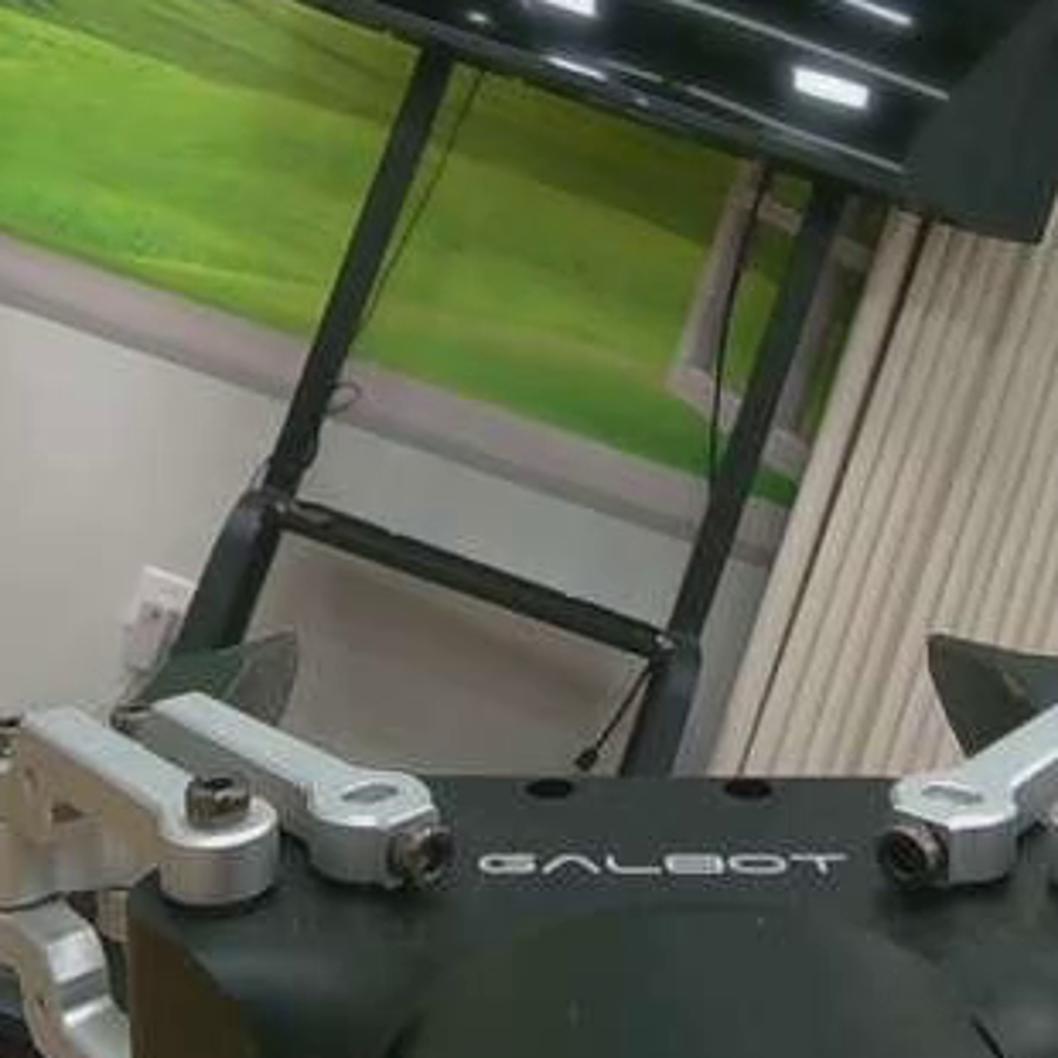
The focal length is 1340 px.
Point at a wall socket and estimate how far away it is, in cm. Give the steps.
Location: (138, 636)
Endpoints: (132, 677), (170, 575)
Size in the image = sqrt((170 - 132)^2 + (677 - 575)^2) = 109 px
Real size: about 13.6 cm
Distance = focal length * real size / size in the image = 1340 * 13.6 / 109 = 167.2 cm
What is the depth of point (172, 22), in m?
1.787
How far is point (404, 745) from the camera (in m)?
1.732
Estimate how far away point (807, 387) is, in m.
1.766
